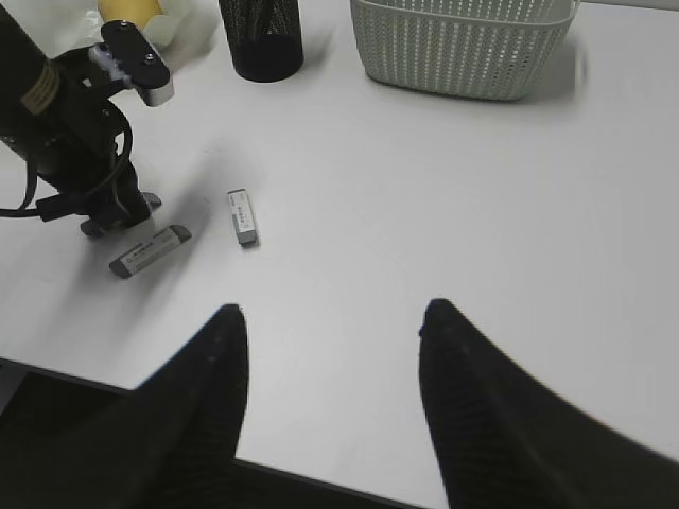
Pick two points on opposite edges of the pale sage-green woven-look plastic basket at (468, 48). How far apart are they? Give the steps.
True size ≈ 16.9 cm
Edge pixels: (359, 50), (554, 50)
Size in the image = 554 - 359 = 195 px
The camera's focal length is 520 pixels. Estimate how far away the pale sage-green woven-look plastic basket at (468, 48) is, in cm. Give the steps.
Depth = focal length · true size / size in the image = 520 · 16.9 / 195 = 45.1 cm
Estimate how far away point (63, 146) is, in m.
0.304
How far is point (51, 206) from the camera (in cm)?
33.3
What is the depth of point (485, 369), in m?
0.088
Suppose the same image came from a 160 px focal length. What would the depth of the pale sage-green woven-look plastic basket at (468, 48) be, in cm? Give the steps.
Depth = focal length · true size / size in the image = 160 · 16.9 / 195 = 13.9 cm
